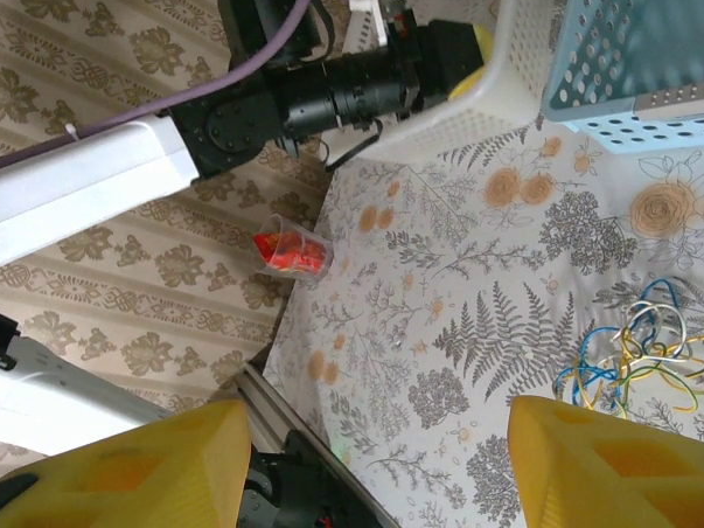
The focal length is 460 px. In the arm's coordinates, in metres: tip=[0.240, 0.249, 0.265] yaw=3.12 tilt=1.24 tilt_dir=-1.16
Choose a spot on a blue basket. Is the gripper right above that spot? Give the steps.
Blue basket: at (646, 77)
Going straight down, the gripper lands: right of the image
Offset right in the image ≈ 0.041 m, ignoring height (the point only appears left of the landing spot because of the viewpoint)
Offset up in the image ≈ 0.274 m
Image right, in the arm's axes = (cos(yaw), sin(yaw)) = (cos(3.12), sin(3.12)) = (-1.000, 0.022)
Image up, in the arm's axes = (-sin(yaw), cos(yaw)) = (-0.022, -1.000)
Move = offset right × image right + offset up × image up = 0.041 × (-1.000, 0.022) + 0.274 × (-0.022, -1.000) = (-0.047, -0.273) m
Target = tip + move = (0.240, 0.249) + (-0.047, -0.273) = (0.193, -0.024) m
Length of the move = √((-0.047)² + (-0.273)²) = 0.277 m
Lined up (within 0.02 m)? 0.277 ≥ 0.02, so no
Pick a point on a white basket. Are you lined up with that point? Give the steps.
White basket: at (508, 1)
Going straight down, the gripper lands: right of the image
Offset right in the image ≈ 0.002 m
Offset up in the image ≈ 0.320 m
Image right, in the arm's axes = (cos(yaw), sin(yaw)) = (cos(3.12), sin(3.12)) = (-1.000, 0.022)
Image up, in the arm's axes = (-sin(yaw), cos(yaw)) = (-0.022, -1.000)
Move = offset right × image right + offset up × image up = 0.002 × (-1.000, 0.022) + 0.320 × (-0.022, -1.000) = (-0.009, -0.320) m
Target = tip + move = (0.240, 0.249) + (-0.009, -0.320) = (0.231, -0.071) m
Length of the move = √((-0.009)² + (-0.320)²) = 0.320 m
Lined up (within 0.02 m)? 0.320 ≥ 0.02, so no
